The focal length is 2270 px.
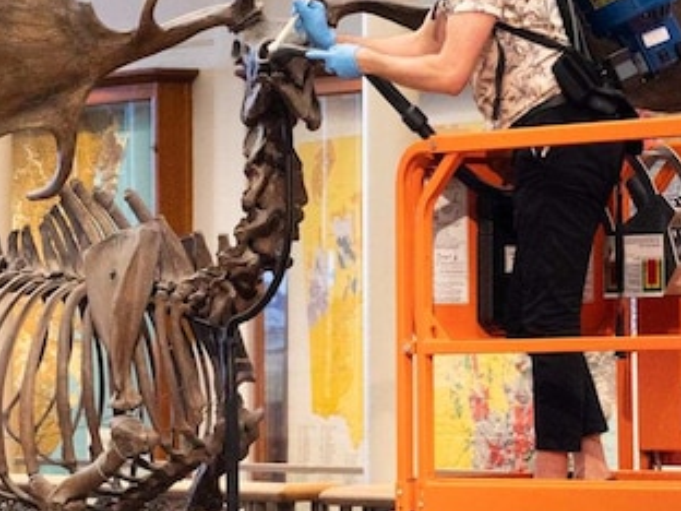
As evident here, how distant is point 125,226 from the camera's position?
6520 millimetres

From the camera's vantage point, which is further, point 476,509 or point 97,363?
point 97,363

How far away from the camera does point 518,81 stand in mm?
4965

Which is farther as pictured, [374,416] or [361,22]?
[361,22]

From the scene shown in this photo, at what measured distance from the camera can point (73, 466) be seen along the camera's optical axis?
6.45m

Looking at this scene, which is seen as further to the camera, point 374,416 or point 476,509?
point 374,416

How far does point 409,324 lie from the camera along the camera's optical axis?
4797mm

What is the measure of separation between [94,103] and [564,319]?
7.84m

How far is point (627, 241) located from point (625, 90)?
40 cm

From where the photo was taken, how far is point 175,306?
6094 millimetres

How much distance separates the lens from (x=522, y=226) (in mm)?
4881

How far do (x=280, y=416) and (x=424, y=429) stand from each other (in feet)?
22.8

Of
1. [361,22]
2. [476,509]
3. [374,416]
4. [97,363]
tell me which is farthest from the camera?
[361,22]

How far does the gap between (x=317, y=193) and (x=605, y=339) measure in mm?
7224

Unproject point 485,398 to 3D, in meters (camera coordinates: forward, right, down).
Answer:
(10.78, 0.69, 0.68)

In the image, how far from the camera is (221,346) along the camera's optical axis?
6.02 meters

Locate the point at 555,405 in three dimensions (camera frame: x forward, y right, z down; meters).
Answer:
(4.83, 0.46, 0.32)

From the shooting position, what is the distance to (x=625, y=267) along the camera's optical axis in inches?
197

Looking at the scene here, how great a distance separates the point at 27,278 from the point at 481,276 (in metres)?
2.19

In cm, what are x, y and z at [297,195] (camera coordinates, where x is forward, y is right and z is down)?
(574, -11, -15)

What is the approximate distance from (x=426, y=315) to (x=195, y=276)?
138 centimetres

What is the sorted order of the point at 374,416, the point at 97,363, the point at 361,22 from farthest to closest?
the point at 361,22
the point at 374,416
the point at 97,363

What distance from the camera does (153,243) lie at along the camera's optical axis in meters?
6.16
